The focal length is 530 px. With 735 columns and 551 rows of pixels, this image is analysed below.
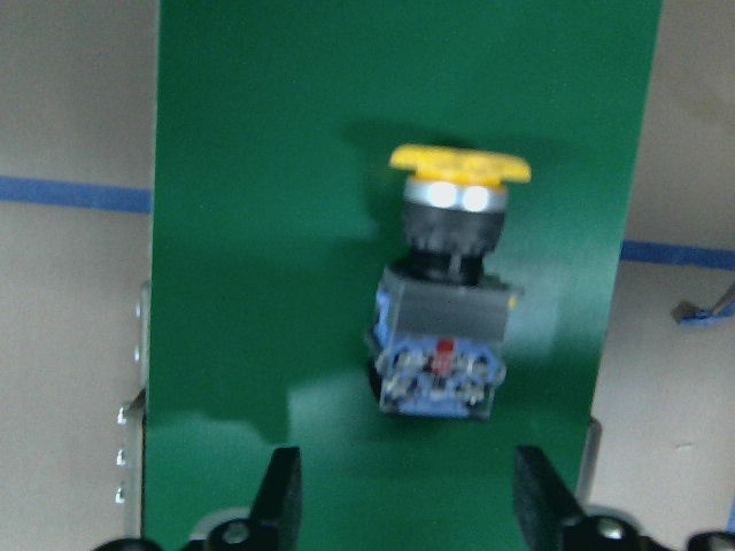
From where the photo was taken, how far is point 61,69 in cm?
20.7

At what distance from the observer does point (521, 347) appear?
0.178 metres

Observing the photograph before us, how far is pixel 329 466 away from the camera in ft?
0.578

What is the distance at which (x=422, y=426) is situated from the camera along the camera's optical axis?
0.178 m

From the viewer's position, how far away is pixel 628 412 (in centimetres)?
27.6

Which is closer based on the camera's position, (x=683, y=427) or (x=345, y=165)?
(x=345, y=165)

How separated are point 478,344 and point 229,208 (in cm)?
8.2

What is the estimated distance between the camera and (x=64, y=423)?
0.758 ft

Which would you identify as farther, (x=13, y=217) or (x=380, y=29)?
(x=13, y=217)

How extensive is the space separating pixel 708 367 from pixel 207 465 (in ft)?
0.835

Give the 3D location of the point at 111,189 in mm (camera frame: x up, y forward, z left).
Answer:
(35, 217, 106)

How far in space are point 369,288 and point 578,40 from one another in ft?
0.327

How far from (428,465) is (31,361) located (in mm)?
172

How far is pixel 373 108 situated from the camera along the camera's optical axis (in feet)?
0.518

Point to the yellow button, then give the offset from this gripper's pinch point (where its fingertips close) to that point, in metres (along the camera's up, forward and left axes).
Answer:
(448, 301), offset (0.051, -0.018, -0.009)

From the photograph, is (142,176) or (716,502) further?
(716,502)

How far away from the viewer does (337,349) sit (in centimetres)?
16.9

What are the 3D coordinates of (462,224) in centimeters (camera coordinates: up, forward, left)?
(1.3, 14.1, -2.4)
